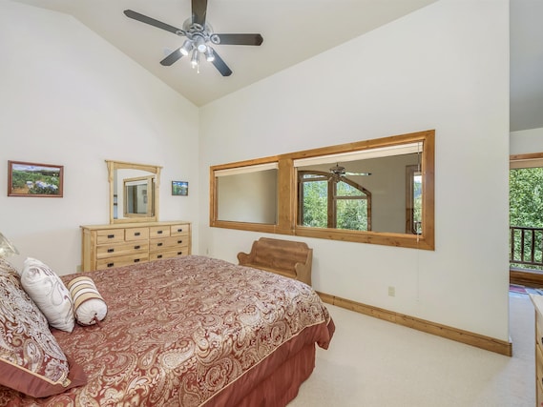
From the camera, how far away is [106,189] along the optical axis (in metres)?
3.86

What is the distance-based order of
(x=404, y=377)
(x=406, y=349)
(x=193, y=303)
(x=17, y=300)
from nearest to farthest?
(x=17, y=300)
(x=193, y=303)
(x=404, y=377)
(x=406, y=349)

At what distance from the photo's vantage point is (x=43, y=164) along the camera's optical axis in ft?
10.7

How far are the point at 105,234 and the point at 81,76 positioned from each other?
7.85 feet

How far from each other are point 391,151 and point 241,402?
2.77 m

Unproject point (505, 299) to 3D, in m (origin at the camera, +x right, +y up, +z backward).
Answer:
(2.05, -0.85, -2.30)

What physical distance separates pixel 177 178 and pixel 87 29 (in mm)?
2633

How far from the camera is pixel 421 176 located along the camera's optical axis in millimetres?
2750

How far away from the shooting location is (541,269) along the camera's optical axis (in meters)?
4.41

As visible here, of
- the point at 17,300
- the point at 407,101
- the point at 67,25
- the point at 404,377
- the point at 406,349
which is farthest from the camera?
the point at 67,25

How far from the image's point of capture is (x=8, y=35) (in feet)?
9.82

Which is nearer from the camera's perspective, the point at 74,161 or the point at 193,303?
the point at 193,303

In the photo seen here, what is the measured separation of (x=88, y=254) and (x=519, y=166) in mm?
6786

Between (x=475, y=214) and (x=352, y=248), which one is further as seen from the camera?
(x=352, y=248)

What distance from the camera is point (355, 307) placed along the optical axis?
3.07 metres

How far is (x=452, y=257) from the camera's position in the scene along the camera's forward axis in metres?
2.54

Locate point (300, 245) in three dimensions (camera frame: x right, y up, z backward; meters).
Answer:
(0.39, -0.58, -3.48)

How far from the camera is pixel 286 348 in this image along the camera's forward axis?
1.54m

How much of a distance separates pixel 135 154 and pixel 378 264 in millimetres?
4100

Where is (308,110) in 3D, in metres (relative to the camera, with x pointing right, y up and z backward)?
(0.51, 1.32, -3.53)

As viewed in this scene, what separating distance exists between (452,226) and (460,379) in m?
1.30

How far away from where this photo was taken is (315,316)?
5.94ft

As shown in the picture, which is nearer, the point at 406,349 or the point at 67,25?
the point at 406,349
